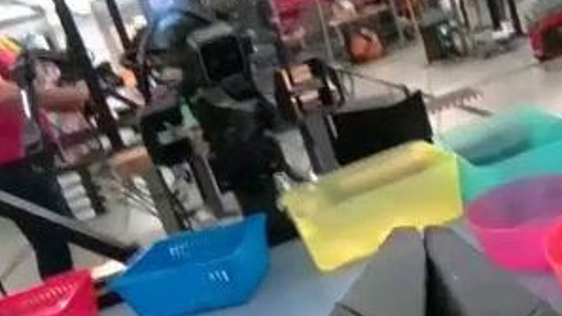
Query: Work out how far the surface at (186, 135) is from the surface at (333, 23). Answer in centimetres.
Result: 491.5
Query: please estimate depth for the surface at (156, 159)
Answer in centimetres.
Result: 59.9
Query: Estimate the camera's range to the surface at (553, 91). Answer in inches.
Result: 167.4
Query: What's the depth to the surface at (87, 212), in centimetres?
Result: 217.4
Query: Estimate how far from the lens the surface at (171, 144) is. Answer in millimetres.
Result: 599
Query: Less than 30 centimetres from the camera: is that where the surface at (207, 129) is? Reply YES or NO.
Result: NO.
